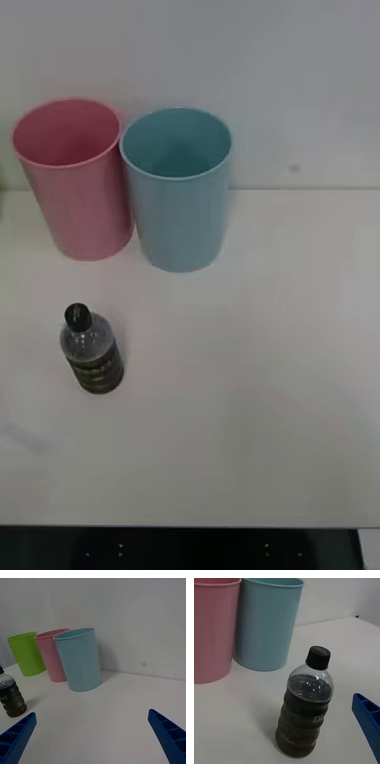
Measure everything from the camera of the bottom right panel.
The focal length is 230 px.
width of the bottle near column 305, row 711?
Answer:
I'd say 6.5cm.
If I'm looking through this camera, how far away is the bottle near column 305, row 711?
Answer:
It's 31.9cm away.
